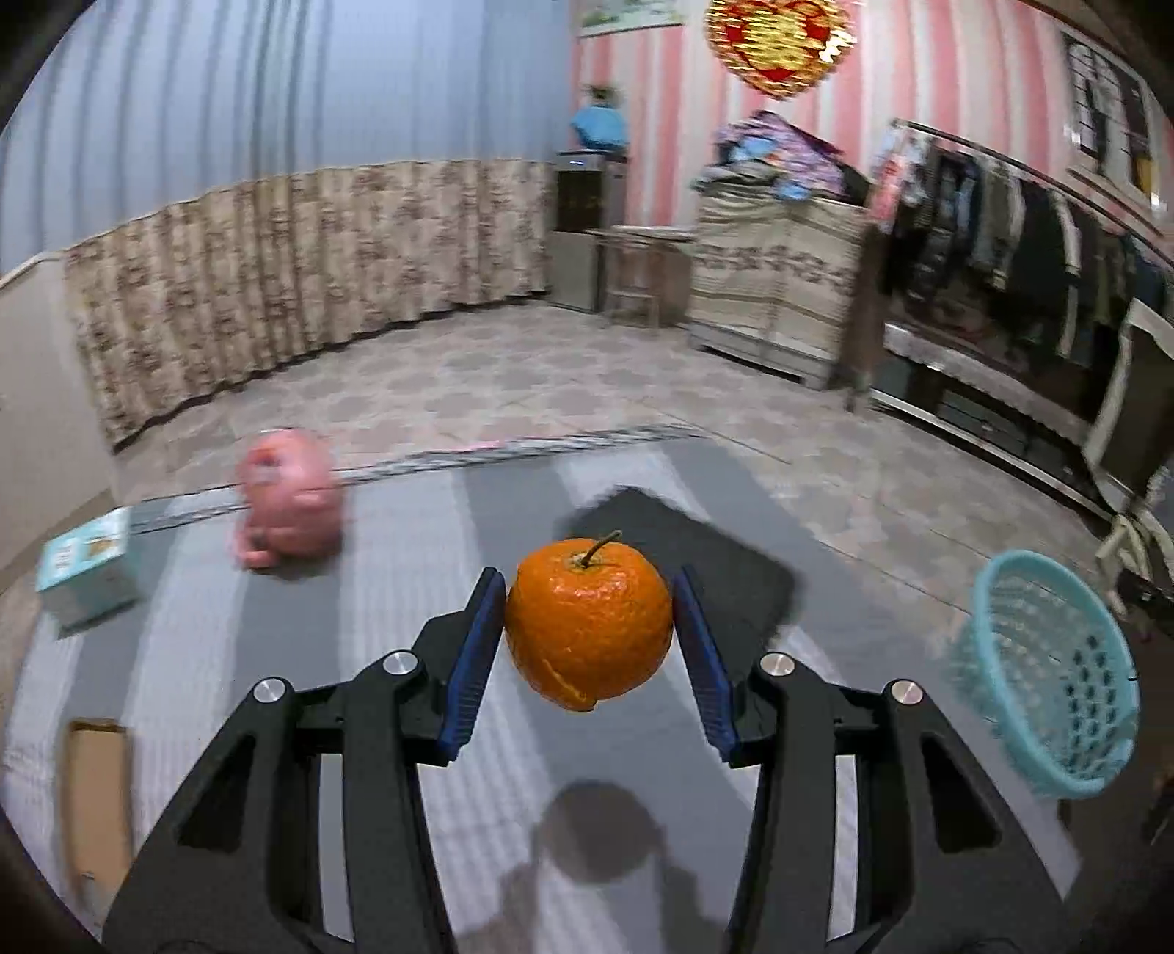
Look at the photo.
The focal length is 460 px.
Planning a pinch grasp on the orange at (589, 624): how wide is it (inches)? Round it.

2

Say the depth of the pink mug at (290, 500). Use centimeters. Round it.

25

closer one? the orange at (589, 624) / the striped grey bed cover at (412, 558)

orange

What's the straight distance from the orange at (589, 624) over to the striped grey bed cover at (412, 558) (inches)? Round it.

9

